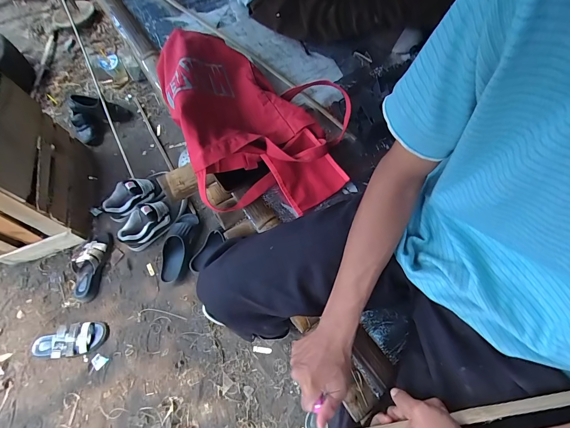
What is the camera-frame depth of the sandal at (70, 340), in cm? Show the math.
Edge pixels: (31, 347), (109, 334)
Actual span across the line of sight ≈ 26.1 cm
Apparent span = √((109 − 31)² + (347 − 334)²) = 79 px
Focal length ≈ 310 px
Depth = focal length × actual span / apparent span = 310 × 26.1 / 79 = 102.4 cm
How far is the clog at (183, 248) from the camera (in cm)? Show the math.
Edge pixels: (191, 212), (165, 283)
Actual span across the line of sight ≈ 27.0 cm
Apparent span = √((191 − 165)² + (283 − 212)²) = 76 px
Depth = focal length × actual span / apparent span = 310 × 27.0 / 76 = 110.1 cm
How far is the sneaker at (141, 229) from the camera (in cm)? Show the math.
Edge pixels: (125, 244), (166, 203)
Actual span across the line of sight ≈ 21.8 cm
Apparent span = √((166 − 125)² + (244 − 203)²) = 58 px
Depth = focal length × actual span / apparent span = 310 × 21.8 / 58 = 116.5 cm
